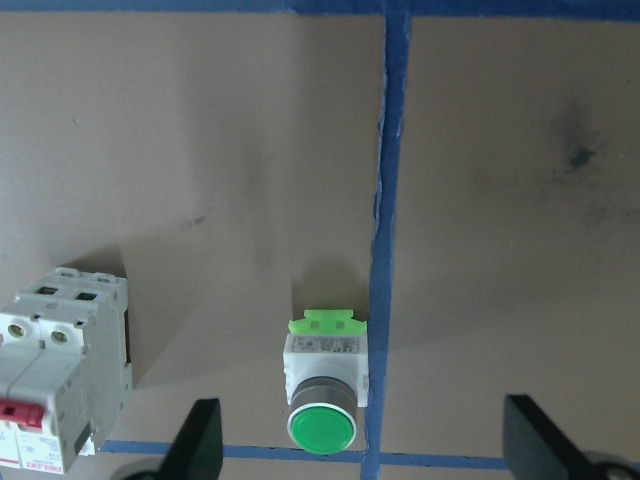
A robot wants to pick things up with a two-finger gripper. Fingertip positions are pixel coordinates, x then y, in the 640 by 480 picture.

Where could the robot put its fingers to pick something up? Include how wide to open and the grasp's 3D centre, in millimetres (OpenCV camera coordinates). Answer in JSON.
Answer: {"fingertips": [[247, 380], [411, 374]], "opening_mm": 74, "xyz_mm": [1, 63, 207]}

